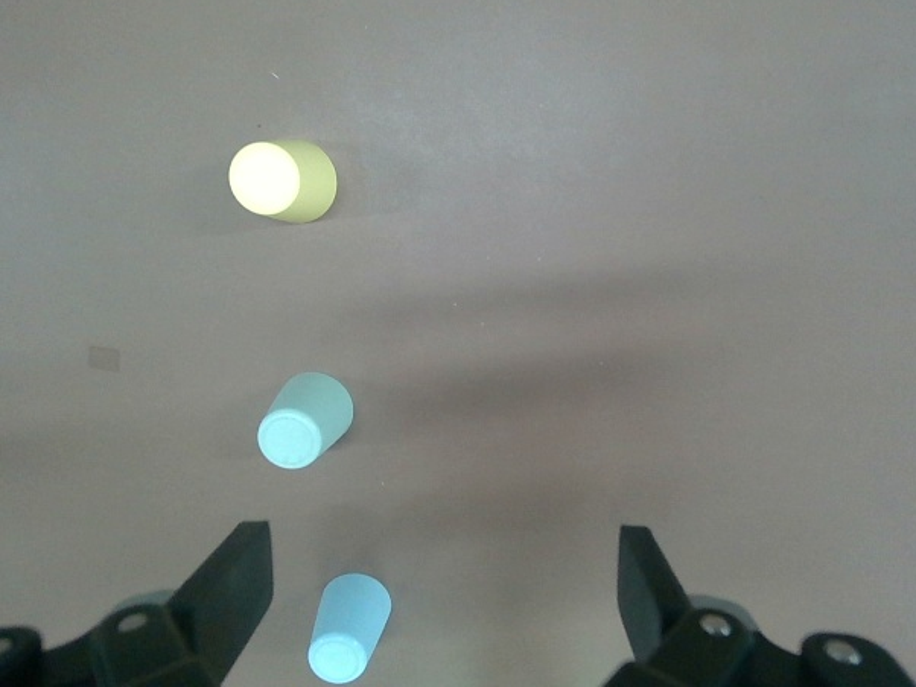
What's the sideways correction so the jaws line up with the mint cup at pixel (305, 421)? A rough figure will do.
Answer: It's 143 mm to the left.
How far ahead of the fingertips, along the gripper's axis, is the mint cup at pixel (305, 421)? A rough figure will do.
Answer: 330 mm.
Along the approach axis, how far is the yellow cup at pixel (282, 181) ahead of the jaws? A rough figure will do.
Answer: The yellow cup at pixel (282, 181): 320 mm.
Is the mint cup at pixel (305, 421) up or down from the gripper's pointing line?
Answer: In the tool frame, pointing straight at the mint cup at pixel (305, 421) requires the gripper to move down.
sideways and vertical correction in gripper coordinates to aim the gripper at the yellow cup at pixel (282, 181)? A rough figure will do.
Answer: It's 151 mm to the left and 137 mm up in the gripper's frame.
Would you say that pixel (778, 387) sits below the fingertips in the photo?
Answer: No.
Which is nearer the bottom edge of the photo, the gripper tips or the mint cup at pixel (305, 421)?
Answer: The gripper tips are closer to the bottom edge than the mint cup at pixel (305, 421).
